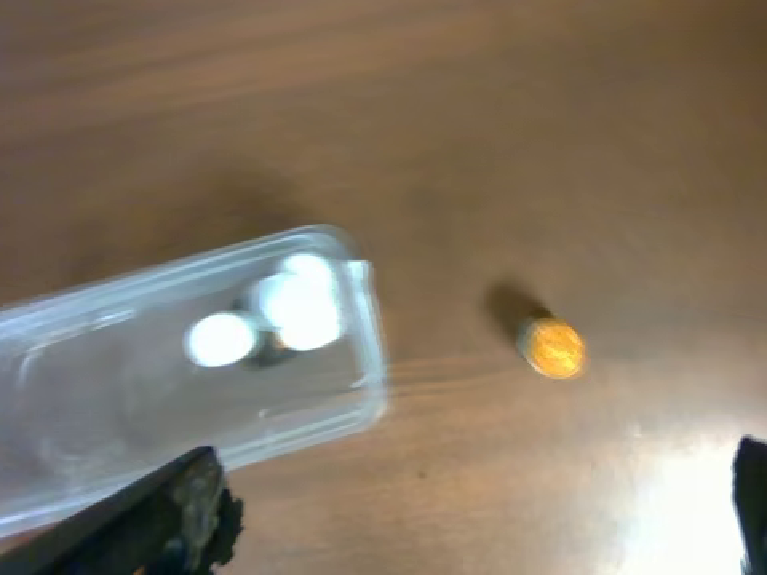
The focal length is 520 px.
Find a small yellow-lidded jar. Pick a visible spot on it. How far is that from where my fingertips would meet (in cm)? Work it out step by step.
Where the fingertips would meet: pixel (457, 476), depth ≈ 9.5 cm
Small yellow-lidded jar: pixel (550, 342), depth ≈ 36.9 cm
Ahead = object depth - fingertip depth = 36.9 - 9.5 = 27.4 cm
Right of the fingertips ≈ 6.5 cm
Down from the fingertips ≈ 0.6 cm
Straight-line distance = √(ahead² + right² + down²) = √(27.4² + 6.5² + 0.6²) = 28.2 cm
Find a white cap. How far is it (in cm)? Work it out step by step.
Pixel: (224, 337)
Edges: (213, 316), (229, 362)
Apparent size = √((229 - 213)² + (362 - 316)²) = 49 px
Real size ≈ 2.9 cm
Distance = focal length · real size / apparent size = 520 · 2.9 / 49 = 30.8 cm
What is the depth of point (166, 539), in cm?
7.8
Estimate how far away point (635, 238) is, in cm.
42.2
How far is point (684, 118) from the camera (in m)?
0.423
